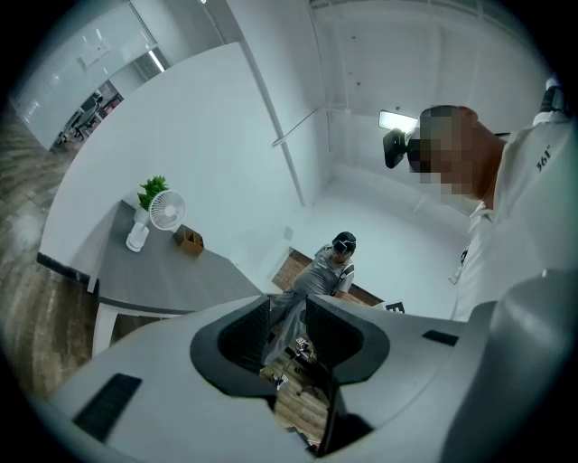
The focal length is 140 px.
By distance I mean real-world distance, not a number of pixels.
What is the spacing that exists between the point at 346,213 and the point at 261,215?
1437 millimetres

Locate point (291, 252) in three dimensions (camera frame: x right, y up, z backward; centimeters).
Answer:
(7.2, -40.3, -241.1)

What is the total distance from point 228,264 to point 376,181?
2.574 meters

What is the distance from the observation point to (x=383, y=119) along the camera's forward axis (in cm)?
104.7

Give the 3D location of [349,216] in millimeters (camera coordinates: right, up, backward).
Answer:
(1054, 229, -2170)

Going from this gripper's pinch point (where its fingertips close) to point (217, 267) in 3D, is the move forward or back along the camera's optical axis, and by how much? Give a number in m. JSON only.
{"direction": "forward", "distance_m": 0.906}

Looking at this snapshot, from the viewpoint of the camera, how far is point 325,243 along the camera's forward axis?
2087mm

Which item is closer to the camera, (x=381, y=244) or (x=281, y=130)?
(x=281, y=130)

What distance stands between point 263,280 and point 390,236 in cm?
202.4

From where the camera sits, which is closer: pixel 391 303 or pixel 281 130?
pixel 391 303

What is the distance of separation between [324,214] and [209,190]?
183.2cm

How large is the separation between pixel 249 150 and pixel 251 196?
0.470 meters

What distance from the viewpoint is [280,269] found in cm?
233.3

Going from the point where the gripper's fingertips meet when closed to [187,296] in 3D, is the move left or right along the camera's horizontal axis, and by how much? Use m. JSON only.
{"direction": "left", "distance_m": 0.399}

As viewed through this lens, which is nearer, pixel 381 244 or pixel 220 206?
pixel 220 206

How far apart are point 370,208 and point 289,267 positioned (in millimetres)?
1740

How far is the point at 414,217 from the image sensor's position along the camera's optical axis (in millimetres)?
1823

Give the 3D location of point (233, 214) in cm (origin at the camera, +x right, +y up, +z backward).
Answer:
(-54.6, 15.7, -133.1)

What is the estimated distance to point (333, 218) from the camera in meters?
2.244

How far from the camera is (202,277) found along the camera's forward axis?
0.679 meters

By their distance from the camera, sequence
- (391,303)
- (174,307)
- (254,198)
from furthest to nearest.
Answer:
(254,198) > (174,307) > (391,303)

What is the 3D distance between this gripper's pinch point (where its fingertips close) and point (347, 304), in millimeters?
42

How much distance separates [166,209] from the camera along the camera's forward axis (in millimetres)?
393

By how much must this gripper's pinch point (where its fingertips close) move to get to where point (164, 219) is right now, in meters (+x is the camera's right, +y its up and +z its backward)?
(-0.450, 0.093, -0.286)

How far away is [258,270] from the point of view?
2.131 meters

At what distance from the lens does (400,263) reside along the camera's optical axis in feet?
5.294

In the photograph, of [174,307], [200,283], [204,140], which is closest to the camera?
[174,307]
